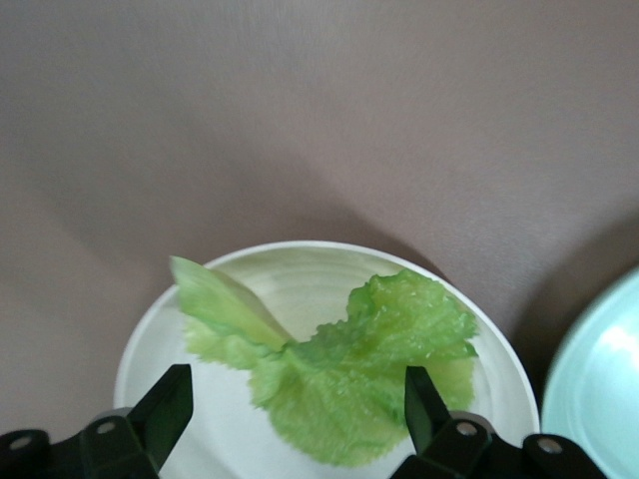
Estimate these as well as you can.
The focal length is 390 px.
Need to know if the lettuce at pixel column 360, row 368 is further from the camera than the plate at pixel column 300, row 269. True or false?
false
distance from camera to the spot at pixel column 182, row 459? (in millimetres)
Looks like 226 millimetres.
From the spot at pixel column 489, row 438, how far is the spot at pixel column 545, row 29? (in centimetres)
Somewhere around 17.5 centimetres.
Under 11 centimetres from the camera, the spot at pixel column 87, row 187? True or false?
false
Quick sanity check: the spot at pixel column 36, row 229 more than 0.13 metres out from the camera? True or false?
true
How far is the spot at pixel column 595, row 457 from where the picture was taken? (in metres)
It's about 0.198 metres away.
